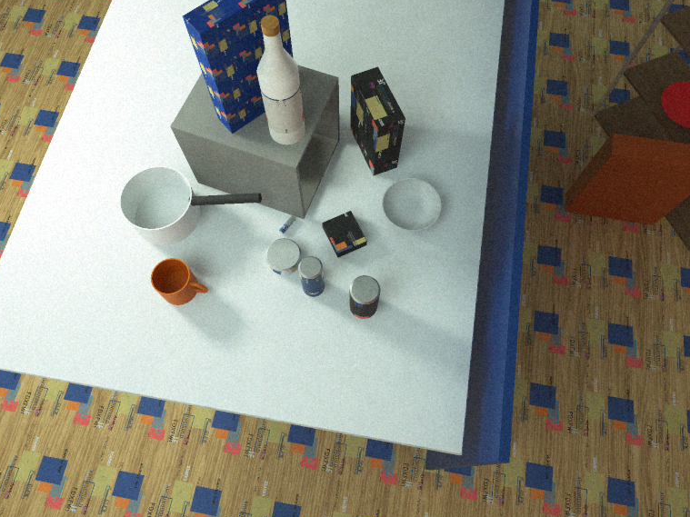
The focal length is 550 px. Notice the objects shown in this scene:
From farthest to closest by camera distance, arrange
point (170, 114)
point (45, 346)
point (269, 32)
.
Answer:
point (170, 114) > point (45, 346) > point (269, 32)

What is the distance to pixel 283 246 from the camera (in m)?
1.317

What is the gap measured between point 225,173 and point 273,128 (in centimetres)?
23.2

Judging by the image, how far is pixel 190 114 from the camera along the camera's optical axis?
1.205 m

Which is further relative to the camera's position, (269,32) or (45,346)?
(45,346)

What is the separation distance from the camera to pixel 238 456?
6.499 ft

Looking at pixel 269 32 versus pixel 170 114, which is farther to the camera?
pixel 170 114

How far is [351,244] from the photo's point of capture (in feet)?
4.349

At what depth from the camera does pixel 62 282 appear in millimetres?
1321

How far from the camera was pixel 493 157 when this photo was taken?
5.310ft

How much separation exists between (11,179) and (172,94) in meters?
1.318

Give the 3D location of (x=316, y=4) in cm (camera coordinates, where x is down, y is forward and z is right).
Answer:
(-75.4, 164.4, -8.3)

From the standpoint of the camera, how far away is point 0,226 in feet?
7.604

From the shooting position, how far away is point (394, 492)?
1.938 m

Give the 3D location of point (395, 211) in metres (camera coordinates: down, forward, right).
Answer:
(-0.118, 1.386, 0.127)

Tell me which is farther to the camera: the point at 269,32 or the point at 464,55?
the point at 464,55

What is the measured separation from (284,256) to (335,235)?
0.133 meters

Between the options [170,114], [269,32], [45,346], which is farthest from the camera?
[170,114]

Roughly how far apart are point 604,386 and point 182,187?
5.483ft

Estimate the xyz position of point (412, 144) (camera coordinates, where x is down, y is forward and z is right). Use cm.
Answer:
(-30.2, 146.4, 17.7)

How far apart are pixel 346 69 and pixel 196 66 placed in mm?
422

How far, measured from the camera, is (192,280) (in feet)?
4.146

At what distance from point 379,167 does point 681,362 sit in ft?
4.981
